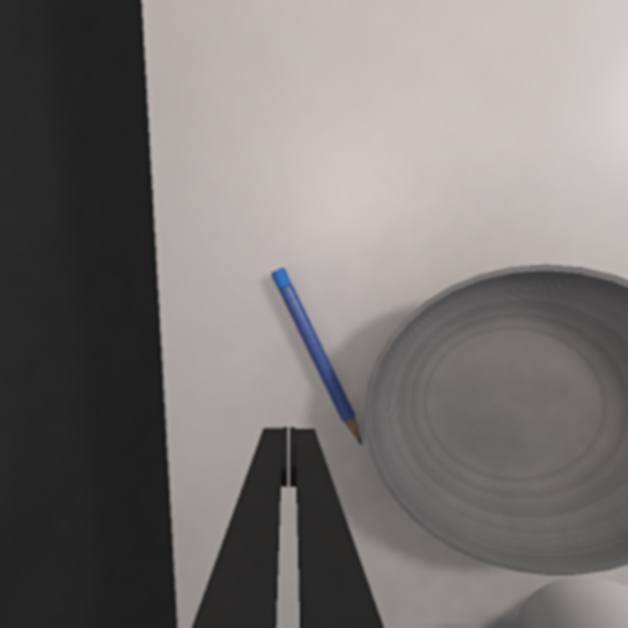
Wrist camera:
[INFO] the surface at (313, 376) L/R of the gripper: right
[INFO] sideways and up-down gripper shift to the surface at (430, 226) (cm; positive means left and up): -8.6, 7.7
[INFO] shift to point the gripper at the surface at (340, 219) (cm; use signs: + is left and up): -3.3, 8.2
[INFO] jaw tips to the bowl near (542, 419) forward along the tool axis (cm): 8.6
